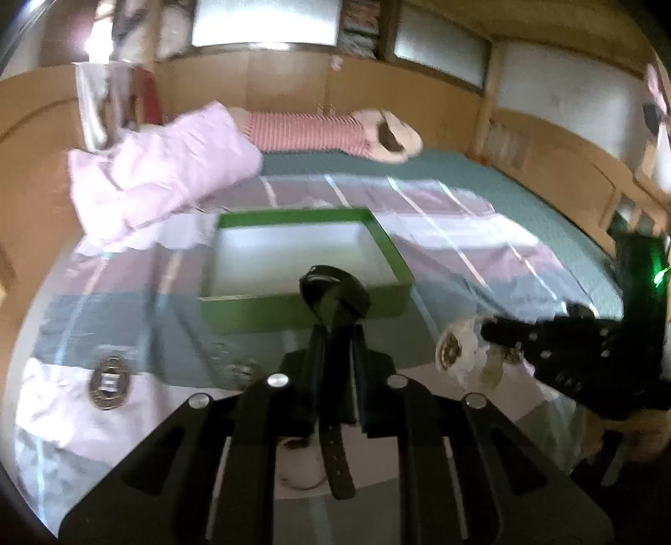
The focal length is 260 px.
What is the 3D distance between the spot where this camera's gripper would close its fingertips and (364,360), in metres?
0.040

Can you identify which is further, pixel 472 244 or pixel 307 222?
pixel 472 244

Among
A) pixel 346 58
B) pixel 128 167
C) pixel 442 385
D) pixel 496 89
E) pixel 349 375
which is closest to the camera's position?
pixel 349 375

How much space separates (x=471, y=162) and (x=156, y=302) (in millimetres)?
1664

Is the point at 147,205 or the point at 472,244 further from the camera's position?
the point at 472,244

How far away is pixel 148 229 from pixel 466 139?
1793 mm

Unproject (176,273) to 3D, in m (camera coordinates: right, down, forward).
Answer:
(-0.272, 0.013, 0.379)

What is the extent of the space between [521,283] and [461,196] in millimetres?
426

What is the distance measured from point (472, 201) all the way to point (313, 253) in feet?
2.031

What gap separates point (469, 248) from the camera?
54.3 centimetres

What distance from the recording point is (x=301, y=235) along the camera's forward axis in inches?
18.43

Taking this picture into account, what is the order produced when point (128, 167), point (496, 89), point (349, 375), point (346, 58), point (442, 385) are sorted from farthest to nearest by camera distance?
point (496, 89)
point (346, 58)
point (128, 167)
point (442, 385)
point (349, 375)

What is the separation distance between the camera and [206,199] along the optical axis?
0.584 meters

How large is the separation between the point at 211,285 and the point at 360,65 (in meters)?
1.250

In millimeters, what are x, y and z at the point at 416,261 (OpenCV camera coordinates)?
(151, -8, 470)

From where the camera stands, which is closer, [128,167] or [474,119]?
[128,167]

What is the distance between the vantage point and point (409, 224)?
591 mm

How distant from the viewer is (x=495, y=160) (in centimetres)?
133.3

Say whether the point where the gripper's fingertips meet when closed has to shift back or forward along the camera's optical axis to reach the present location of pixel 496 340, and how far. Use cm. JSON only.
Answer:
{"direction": "forward", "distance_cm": 4.1}

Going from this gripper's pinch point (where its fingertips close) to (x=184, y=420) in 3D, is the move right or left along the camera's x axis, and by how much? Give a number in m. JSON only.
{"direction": "left", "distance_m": 0.044}

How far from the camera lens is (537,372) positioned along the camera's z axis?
0.118 metres

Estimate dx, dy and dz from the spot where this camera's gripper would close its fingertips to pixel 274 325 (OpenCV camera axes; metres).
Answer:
(-0.078, 0.040, 0.187)

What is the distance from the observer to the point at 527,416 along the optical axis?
0.237 metres

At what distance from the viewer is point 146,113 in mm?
711

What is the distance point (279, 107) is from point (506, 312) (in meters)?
1.205

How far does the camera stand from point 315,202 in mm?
611

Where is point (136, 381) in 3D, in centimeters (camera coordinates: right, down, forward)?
(-24.7, 14.4, 22.4)
